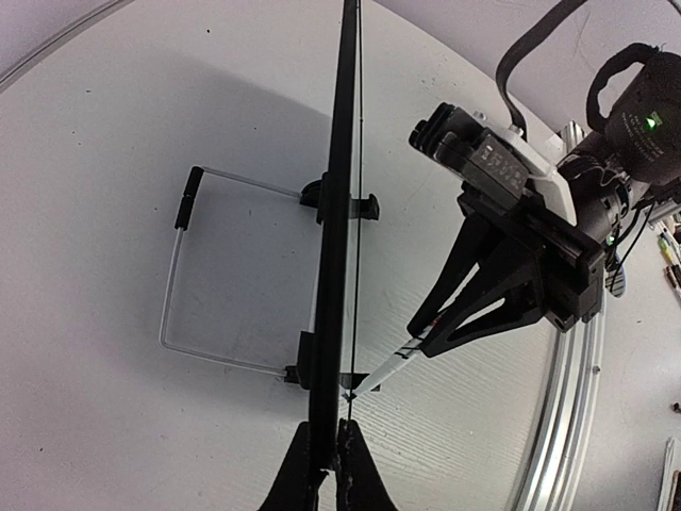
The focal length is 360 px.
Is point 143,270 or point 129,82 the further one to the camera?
point 129,82

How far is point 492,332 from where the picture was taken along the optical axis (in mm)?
196

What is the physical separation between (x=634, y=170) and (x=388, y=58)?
39.8 cm

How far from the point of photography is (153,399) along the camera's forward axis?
226mm

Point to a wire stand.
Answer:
(170, 279)

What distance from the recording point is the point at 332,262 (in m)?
0.078

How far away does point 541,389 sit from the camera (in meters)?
0.341

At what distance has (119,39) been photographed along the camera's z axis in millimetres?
335

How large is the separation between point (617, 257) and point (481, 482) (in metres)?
0.440

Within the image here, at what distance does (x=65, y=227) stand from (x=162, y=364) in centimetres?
14.2

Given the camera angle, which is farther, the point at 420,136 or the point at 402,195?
the point at 402,195

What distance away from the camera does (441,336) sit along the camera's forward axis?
18.8 cm

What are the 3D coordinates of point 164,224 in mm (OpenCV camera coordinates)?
(-139, -21, 278)

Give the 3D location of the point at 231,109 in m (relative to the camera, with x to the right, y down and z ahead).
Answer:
(-0.103, -0.144, 0.344)

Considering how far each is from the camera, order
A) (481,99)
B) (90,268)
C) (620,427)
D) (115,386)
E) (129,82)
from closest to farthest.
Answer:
(115,386), (90,268), (129,82), (620,427), (481,99)

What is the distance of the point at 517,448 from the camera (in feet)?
0.997

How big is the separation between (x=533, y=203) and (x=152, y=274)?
269 mm

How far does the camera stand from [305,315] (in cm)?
29.0
